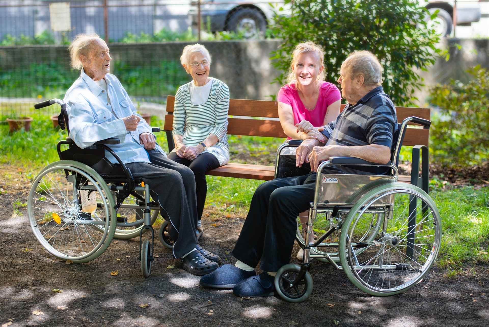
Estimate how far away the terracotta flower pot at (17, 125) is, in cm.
647.7
